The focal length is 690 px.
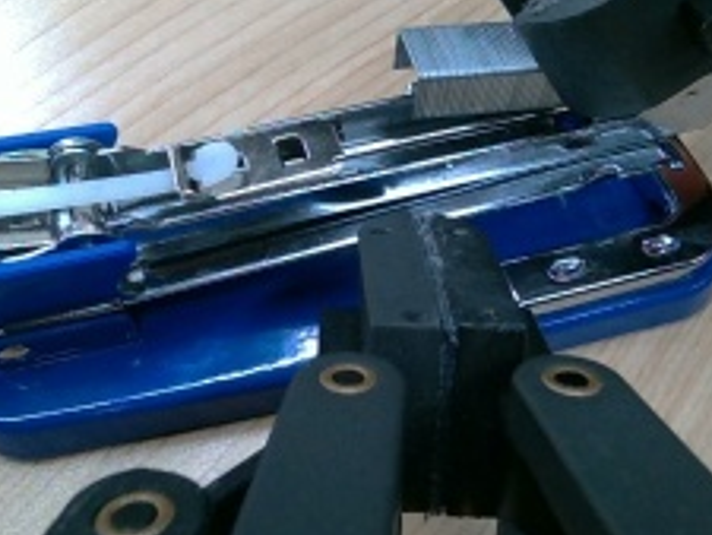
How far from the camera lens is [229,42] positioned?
0.546 ft

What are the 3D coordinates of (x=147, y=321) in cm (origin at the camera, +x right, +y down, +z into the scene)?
(-3.3, 0.9, 10.9)

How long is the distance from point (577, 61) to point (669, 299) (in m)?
0.050

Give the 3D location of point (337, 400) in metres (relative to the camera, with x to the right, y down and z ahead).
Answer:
(-0.002, 0.012, 0.063)

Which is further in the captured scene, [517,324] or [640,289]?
[640,289]

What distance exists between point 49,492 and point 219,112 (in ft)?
0.282

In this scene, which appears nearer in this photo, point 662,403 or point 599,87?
point 599,87

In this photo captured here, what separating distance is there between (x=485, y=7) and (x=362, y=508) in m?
0.158

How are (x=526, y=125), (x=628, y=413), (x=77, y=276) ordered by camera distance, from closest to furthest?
(x=628, y=413) → (x=77, y=276) → (x=526, y=125)

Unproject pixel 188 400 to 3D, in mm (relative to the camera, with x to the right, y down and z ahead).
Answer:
(-26, 20, 105)

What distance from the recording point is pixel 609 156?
11.8 cm

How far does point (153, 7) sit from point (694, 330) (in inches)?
5.71

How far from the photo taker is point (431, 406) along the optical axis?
0.230 feet

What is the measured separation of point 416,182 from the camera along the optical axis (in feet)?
0.358

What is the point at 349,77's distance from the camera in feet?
0.531

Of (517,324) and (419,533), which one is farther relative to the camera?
(419,533)

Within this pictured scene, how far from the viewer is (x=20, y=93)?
0.502 feet

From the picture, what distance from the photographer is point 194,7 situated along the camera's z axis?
0.173 metres

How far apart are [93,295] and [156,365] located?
15 mm

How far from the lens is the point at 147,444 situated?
11.0 cm

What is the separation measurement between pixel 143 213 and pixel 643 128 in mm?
85

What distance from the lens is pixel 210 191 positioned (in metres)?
0.100

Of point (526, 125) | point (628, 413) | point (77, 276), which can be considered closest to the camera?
point (628, 413)
